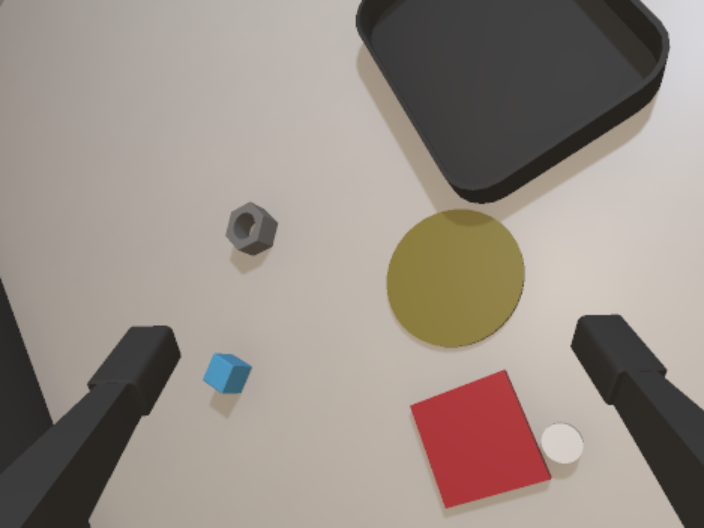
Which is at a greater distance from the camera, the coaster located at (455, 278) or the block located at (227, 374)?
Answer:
The block, I'd say.
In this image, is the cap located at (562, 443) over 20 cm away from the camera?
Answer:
Yes
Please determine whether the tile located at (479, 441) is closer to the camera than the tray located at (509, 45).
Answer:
Yes
